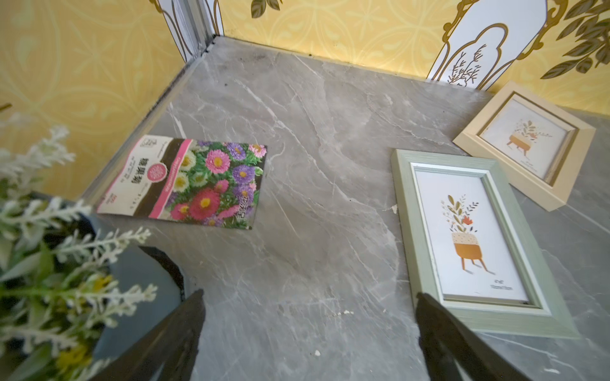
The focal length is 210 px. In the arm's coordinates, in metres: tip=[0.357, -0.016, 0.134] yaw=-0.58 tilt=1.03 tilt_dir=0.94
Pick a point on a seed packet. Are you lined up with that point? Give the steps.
Seed packet: pixel (185, 183)
Spot straight below the gripper: (295, 317)
Offset right in the picture: about -0.137 m
Offset up in the picture: about 0.133 m
Picture right, in the arm's axes = (cos(yaw), sin(yaw)) = (cos(-0.58), sin(-0.58)) = (0.836, -0.548)
Picture up, in the arm's axes = (-sin(yaw), cos(yaw)) = (0.548, 0.836)
Move = offset right * picture right + offset up * picture up = -0.137 * (0.836, -0.548) + 0.133 * (0.548, 0.836) = (-0.042, 0.186) m
Target = tip + move = (0.357, -0.016) + (-0.042, 0.186) = (0.315, 0.170) m
Distance to move = sqrt((-0.042)^2 + 0.186^2) = 0.191 m
Lined up (within 0.02 m)? 0.191 >= 0.02, so no
